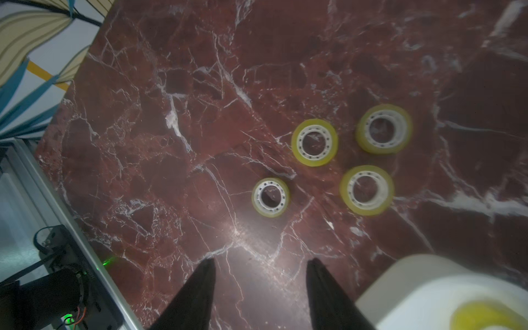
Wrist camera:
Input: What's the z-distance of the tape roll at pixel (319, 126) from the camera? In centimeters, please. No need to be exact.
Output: 20 cm
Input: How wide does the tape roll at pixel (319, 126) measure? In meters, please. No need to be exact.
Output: 0.05 m
